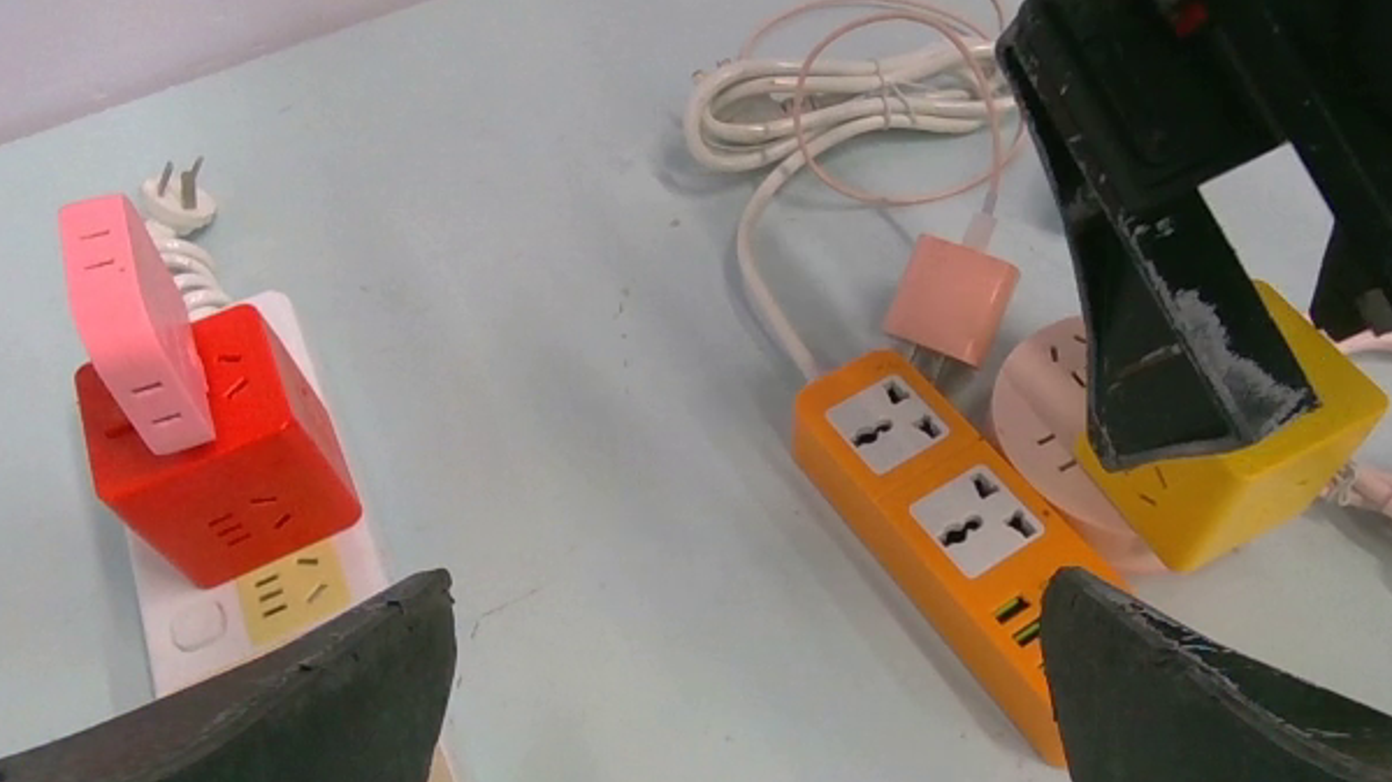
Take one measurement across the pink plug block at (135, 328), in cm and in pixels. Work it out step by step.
Real size ~ 7.1 cm
Edges: (85, 203), (183, 449)
Apparent size = sqrt((183 - 85)**2 + (449 - 203)**2) = 265 px
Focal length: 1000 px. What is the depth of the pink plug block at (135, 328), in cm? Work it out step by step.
Distance = focal length * real size / apparent size = 1000 * 7.1 / 265 = 26.8 cm
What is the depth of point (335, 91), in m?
0.534
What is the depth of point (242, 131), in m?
0.519
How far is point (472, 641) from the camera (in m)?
0.353
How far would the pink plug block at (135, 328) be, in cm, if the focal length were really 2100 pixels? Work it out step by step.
Distance = focal length * real size / apparent size = 2100 * 7.1 / 265 = 56.3 cm
